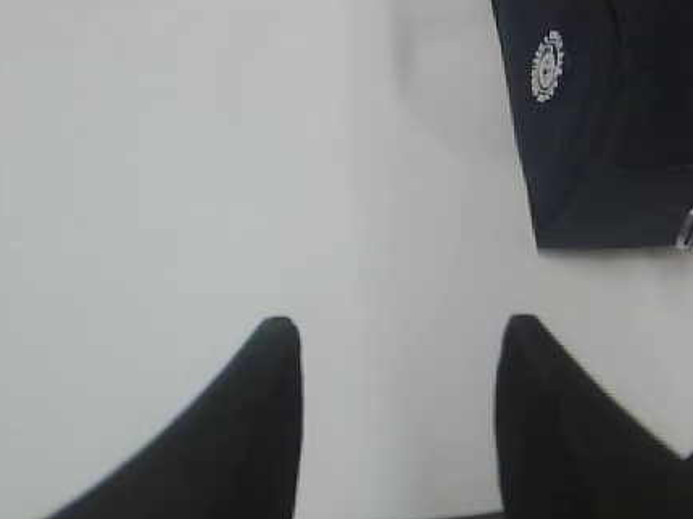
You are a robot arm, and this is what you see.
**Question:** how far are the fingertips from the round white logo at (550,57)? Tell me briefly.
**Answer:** 28.6 cm in a straight line.

